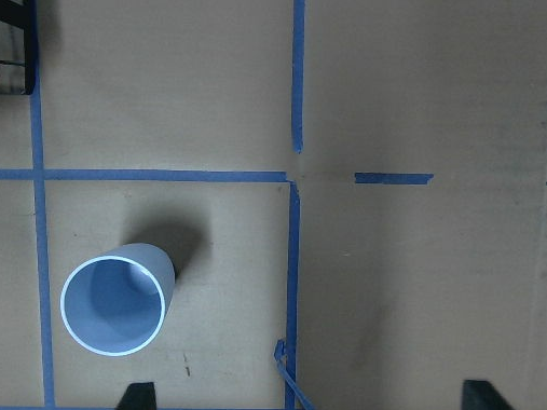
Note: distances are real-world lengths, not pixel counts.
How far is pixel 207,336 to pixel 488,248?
Roughly 29 cm in a straight line.
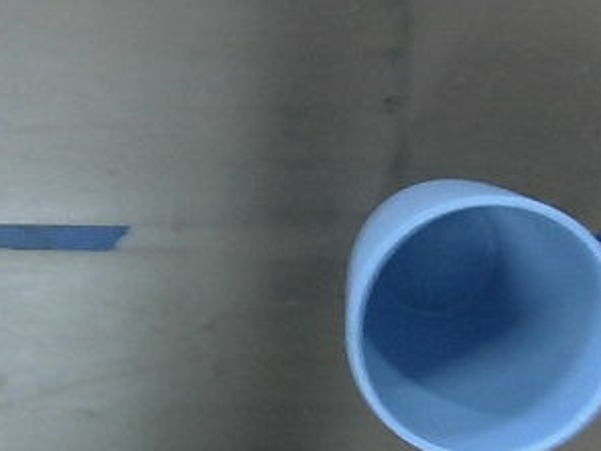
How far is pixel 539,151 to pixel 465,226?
Roughly 4 cm in a straight line.
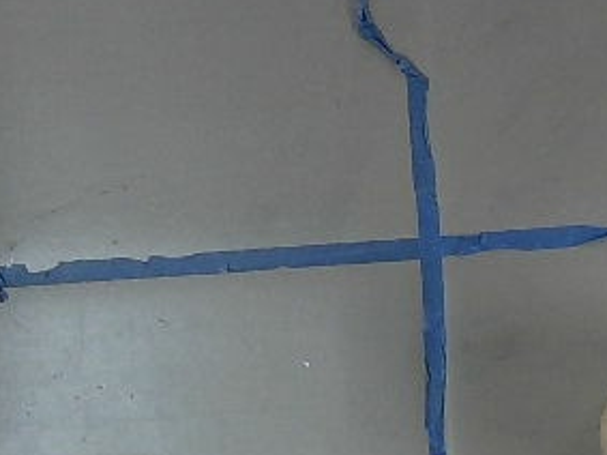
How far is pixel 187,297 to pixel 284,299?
Roughly 5 cm in a straight line.
